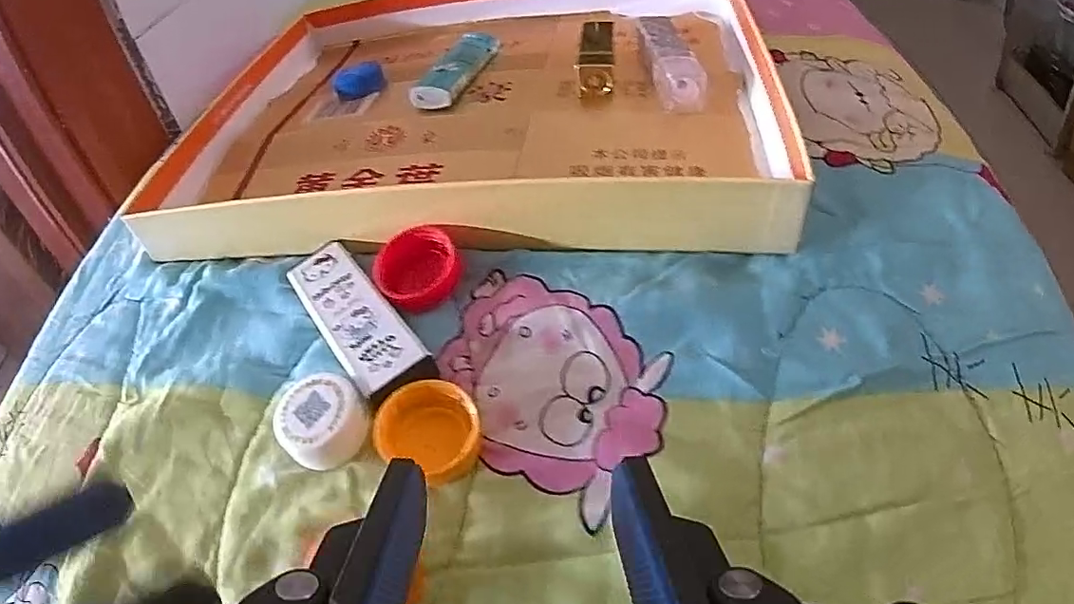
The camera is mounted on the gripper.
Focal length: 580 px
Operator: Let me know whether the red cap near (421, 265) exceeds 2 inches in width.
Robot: No
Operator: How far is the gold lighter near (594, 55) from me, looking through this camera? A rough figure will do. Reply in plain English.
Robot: The depth of the gold lighter near (594, 55) is 10 inches.
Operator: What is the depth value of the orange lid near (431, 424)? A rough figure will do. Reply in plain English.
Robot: From the lens, the orange lid near (431, 424) is about 7 inches away.
